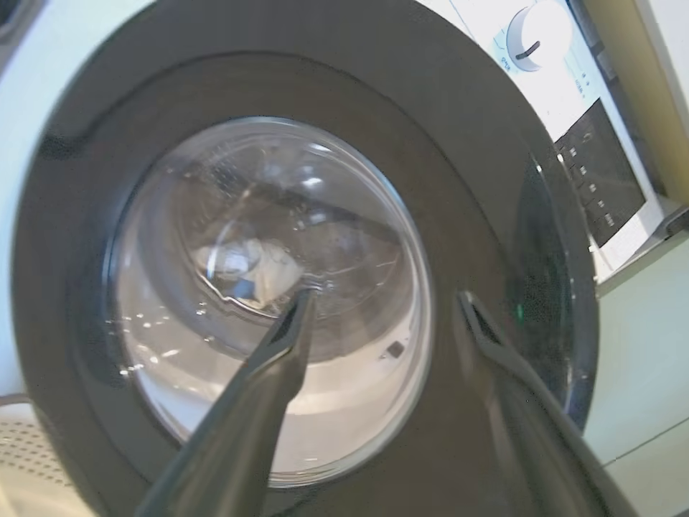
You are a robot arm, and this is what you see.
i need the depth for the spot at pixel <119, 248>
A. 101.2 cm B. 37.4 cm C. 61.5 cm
B.
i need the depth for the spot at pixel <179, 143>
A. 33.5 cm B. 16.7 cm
A.
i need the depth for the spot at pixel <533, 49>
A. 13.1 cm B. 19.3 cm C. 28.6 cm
C.
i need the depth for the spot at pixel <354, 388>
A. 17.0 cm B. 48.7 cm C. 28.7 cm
B.
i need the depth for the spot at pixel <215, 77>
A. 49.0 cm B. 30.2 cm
B.
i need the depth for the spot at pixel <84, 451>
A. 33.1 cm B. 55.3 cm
A.
